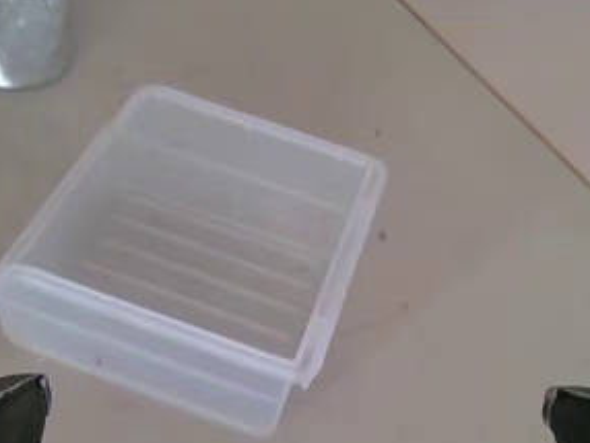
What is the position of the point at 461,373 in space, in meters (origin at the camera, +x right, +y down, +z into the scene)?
(0.059, 0.054, 0.290)

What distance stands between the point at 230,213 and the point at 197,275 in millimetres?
34

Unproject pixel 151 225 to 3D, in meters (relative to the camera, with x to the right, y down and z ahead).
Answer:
(-0.055, 0.002, 0.315)

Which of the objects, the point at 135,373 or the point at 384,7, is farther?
the point at 384,7

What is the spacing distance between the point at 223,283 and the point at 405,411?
0.080m

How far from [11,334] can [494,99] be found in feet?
0.863

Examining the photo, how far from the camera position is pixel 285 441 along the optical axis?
0.257 meters

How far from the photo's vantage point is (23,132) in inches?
13.25

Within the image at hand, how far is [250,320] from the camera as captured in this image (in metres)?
0.290

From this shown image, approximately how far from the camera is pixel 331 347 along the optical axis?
11.31 inches

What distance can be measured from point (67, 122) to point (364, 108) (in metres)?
0.136

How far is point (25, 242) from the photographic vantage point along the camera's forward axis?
0.851 ft

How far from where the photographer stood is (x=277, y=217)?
320 millimetres

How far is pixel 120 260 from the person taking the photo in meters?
0.300

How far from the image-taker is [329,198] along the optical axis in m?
0.309

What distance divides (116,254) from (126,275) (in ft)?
0.033

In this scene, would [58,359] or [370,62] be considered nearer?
[58,359]

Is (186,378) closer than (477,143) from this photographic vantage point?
Yes

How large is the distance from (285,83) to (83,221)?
13.7 cm

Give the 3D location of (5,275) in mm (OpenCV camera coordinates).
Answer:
(-86, 16, 236)

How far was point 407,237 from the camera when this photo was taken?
0.336m
